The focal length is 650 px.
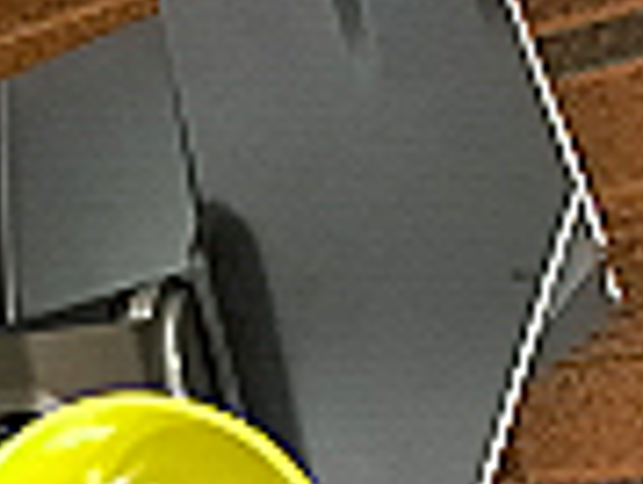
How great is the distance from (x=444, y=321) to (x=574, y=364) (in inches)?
11.21

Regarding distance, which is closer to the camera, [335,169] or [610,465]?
[335,169]

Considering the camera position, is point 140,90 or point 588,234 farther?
point 140,90

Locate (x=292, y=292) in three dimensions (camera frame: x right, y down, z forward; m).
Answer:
(-0.019, 0.033, 0.421)

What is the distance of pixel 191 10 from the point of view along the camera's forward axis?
0.493 meters

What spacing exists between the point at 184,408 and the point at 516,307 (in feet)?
0.927

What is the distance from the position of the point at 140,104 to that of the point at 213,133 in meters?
0.105

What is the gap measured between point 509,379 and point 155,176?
0.297 m

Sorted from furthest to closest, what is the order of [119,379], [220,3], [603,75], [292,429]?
[603,75], [220,3], [292,429], [119,379]

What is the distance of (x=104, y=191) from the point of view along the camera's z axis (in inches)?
20.37

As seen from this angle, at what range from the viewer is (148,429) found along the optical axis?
157 mm

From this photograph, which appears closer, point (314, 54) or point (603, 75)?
point (314, 54)

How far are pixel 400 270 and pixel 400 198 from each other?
0.047 m

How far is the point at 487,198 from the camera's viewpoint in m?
0.415

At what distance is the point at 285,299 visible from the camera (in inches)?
16.56

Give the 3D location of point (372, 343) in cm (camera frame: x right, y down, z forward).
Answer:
(3.0, 6.2, 40.4)

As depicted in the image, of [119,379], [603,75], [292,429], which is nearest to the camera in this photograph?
[119,379]

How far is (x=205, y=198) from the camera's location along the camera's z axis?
45.3cm

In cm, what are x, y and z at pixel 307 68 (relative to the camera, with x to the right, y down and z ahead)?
(-1.1, -12.0, 46.2)

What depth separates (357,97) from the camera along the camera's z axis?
450 mm

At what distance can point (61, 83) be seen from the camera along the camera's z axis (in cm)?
56.1

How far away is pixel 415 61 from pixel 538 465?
436mm

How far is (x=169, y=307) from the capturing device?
1.162ft
